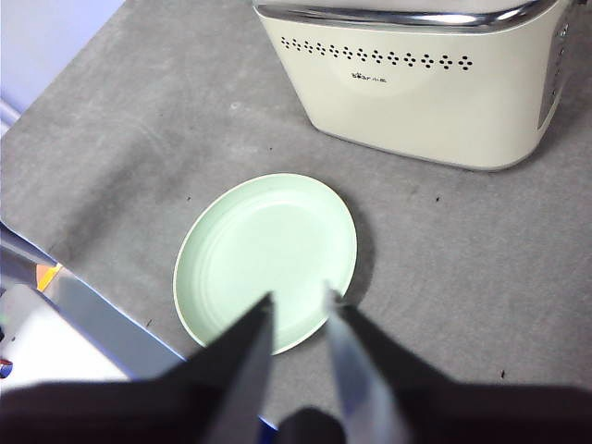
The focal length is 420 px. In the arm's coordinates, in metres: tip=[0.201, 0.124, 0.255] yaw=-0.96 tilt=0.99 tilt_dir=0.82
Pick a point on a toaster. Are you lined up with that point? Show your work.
Toaster: pixel (453, 82)
Where the gripper would land if lowered vertically: (394, 419)
Offset right in the image ≈ 0.083 m
Offset up in the image ≈ 0.203 m
Image right, in the arm's axes = (cos(yaw), sin(yaw)) = (cos(-0.96), sin(-0.96)) = (0.574, -0.819)
Image up, in the arm's axes = (-sin(yaw), cos(yaw)) = (0.819, 0.574)
Move = offset right × image right + offset up × image up = 0.083 × (0.574, -0.819) + 0.203 × (0.819, 0.574) = (0.214, 0.049) m
Target = tip + move = (0.201, 0.124) + (0.214, 0.049) = (0.415, 0.173) m
Length of the move = √(0.214² + 0.049²) = 0.220 m
Lined up (within 0.02 m)? 0.220 ≥ 0.02, so no
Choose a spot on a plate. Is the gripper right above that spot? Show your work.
Plate: pixel (278, 233)
Where the gripper would land if lowered vertically: (394, 419)
Offset right in the image ≈ -0.100 m
Offset up in the image ≈ 0.185 m
Image right, in the arm's axes = (cos(yaw), sin(yaw)) = (cos(-0.96), sin(-0.96)) = (0.574, -0.819)
Image up, in the arm's axes = (-sin(yaw), cos(yaw)) = (0.819, 0.574)
Move = offset right × image right + offset up × image up = -0.100 × (0.574, -0.819) + 0.185 × (0.819, 0.574) = (0.094, 0.188) m
Target = tip + move = (0.201, 0.124) + (0.094, 0.188) = (0.295, 0.312) m
Length of the move = √(0.094² + 0.188²) = 0.210 m
Lined up (within 0.02 m)? 0.210 ≥ 0.02, so no
